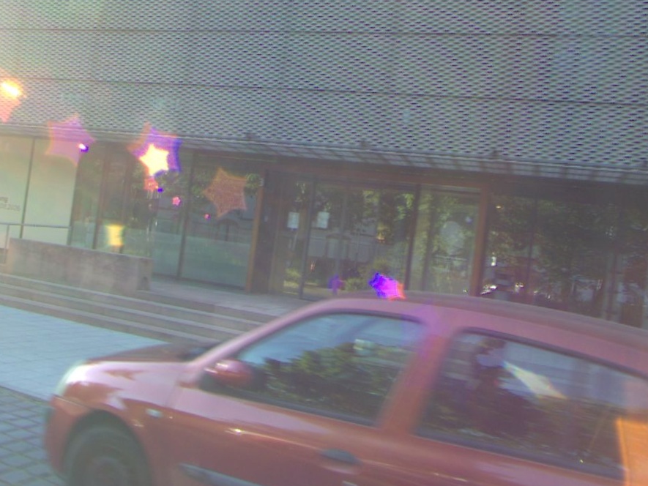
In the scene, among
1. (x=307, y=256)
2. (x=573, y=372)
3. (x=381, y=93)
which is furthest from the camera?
(x=307, y=256)

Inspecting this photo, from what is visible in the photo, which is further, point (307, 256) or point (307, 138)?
point (307, 256)

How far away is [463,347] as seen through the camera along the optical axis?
311 centimetres

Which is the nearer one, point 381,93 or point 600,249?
point 381,93

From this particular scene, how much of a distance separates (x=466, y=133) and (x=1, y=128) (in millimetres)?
9260

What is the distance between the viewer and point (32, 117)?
15.0 m

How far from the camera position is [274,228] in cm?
1435

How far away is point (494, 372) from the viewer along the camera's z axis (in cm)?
362

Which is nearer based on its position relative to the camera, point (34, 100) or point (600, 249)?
point (34, 100)

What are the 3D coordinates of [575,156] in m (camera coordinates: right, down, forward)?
(3.98, -1.34, 12.13)

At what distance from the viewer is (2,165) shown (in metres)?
16.2

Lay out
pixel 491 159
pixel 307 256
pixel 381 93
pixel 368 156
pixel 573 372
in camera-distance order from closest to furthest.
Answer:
pixel 573 372
pixel 491 159
pixel 368 156
pixel 381 93
pixel 307 256

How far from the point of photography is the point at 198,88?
45.8 ft

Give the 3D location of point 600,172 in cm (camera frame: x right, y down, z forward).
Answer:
(397, -99, 1105)

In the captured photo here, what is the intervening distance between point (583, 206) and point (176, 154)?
13.1m

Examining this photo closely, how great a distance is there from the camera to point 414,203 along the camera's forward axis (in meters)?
13.5

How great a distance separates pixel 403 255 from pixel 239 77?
458 cm

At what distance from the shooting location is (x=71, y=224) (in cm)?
1545

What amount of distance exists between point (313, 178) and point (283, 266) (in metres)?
2.16

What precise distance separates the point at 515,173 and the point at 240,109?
5.12m

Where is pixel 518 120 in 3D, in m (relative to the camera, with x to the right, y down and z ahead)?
(3.16, -1.95, 12.40)

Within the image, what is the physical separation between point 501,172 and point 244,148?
14.5 ft

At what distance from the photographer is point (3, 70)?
1536 centimetres
